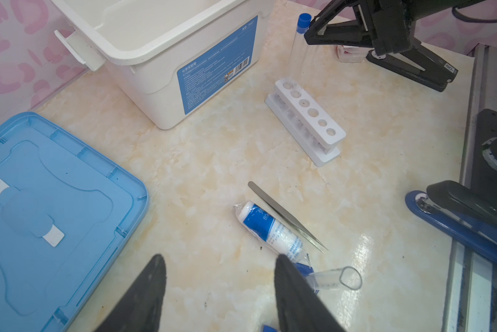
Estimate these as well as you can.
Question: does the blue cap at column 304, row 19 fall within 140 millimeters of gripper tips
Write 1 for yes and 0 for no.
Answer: 0

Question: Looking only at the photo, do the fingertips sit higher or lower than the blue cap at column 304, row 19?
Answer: lower

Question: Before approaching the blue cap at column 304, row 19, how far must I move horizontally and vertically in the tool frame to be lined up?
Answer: 118 millimeters to the right, 100 millimeters up

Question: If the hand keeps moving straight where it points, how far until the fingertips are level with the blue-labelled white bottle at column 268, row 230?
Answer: around 137 millimeters

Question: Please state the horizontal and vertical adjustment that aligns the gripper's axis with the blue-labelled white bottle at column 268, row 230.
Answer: 69 millimeters to the right, 128 millimeters down

